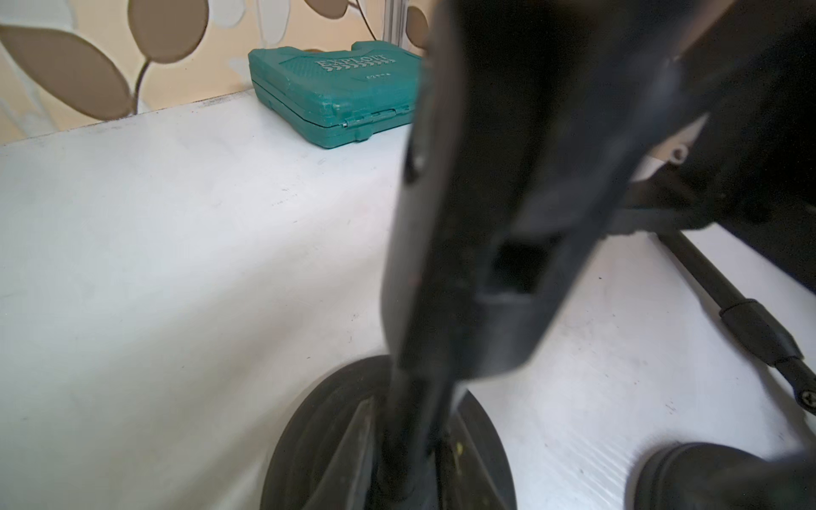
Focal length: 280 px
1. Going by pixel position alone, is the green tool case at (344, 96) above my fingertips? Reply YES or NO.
YES.
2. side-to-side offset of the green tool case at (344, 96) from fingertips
0.069 meters to the left, approximately.
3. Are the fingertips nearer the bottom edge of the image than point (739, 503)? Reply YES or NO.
NO.
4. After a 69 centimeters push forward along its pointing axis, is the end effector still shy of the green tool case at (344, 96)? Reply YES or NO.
NO.
